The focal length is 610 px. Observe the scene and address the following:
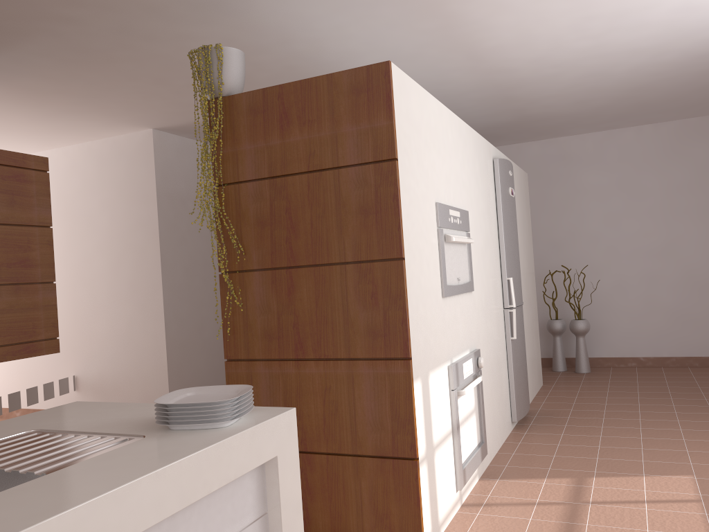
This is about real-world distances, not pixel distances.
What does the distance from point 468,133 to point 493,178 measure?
27.4 inches

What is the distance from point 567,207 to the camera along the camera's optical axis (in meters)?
6.67

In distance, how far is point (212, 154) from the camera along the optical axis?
9.27 feet

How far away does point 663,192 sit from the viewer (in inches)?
248

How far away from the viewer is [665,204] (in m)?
6.28

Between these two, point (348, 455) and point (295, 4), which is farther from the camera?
point (295, 4)

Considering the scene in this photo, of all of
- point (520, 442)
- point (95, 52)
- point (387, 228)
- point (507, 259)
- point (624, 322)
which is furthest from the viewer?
point (624, 322)

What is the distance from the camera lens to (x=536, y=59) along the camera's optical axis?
161 inches

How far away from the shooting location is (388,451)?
2.49m

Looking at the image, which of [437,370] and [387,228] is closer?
[387,228]

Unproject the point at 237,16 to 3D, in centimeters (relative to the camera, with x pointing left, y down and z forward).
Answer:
(59, -127, 311)

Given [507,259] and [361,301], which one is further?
[507,259]

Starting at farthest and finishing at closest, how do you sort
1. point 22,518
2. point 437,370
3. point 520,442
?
point 520,442
point 437,370
point 22,518

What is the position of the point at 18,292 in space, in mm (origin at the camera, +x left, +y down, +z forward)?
(1930, 153, 3526)

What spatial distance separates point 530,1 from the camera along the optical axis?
3168mm

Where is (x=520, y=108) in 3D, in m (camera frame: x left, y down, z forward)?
(-1.44, -1.37, 5.33)

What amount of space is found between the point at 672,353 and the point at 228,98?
17.8 ft

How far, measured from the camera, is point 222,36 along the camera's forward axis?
3.35 meters

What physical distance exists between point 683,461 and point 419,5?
284cm

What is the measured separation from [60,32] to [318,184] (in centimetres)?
170

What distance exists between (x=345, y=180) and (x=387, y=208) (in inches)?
8.7

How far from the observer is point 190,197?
5556 millimetres

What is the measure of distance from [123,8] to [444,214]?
1.83 meters
